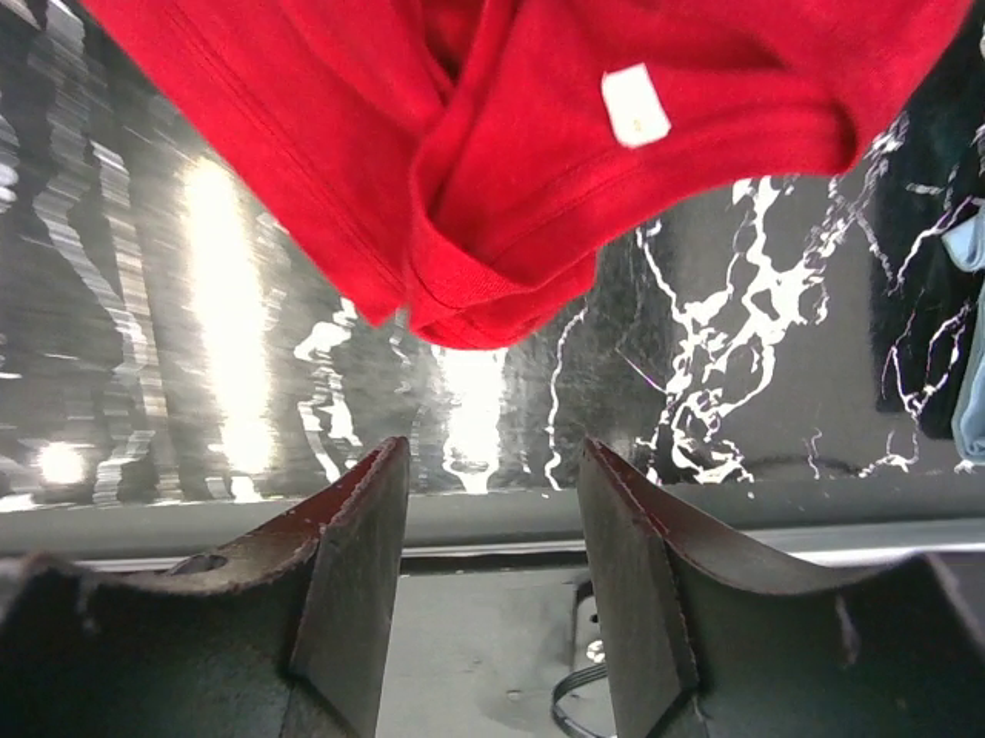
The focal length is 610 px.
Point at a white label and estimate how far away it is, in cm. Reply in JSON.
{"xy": [637, 116], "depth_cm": 21.9}
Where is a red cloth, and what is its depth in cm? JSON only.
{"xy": [428, 145], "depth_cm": 19.6}
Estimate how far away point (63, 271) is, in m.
0.234
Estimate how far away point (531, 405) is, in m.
0.271
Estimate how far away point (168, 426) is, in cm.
26.0
